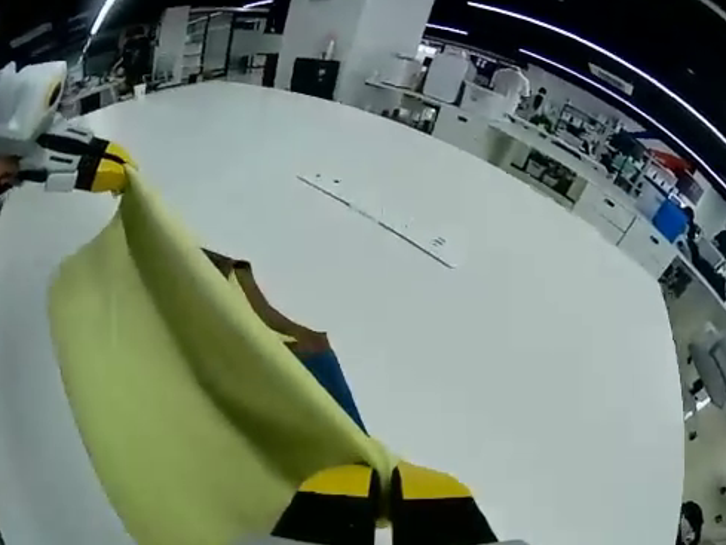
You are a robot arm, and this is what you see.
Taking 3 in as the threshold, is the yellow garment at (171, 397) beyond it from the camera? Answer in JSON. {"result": true}
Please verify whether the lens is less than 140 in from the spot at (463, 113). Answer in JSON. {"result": true}
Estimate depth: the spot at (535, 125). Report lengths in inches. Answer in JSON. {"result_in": 157.0}
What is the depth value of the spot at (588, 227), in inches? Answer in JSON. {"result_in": 27.5}
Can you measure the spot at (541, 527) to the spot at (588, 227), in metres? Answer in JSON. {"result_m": 0.803}
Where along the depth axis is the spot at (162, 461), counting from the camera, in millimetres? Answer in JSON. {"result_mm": 138}
